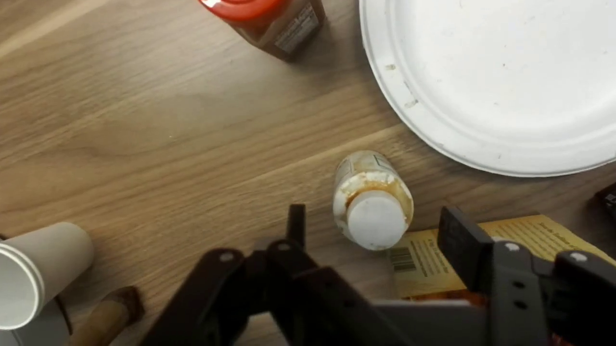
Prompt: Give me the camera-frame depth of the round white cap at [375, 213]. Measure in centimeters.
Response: Its depth is about 15.9 cm.

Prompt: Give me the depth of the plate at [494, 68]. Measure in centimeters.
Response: Its depth is about 22.8 cm.

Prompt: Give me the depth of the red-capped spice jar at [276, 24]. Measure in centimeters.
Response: Its depth is about 15.6 cm.

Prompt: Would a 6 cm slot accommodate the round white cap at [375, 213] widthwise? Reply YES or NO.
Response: YES

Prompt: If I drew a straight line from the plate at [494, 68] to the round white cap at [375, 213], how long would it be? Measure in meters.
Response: The distance is about 0.142 m.

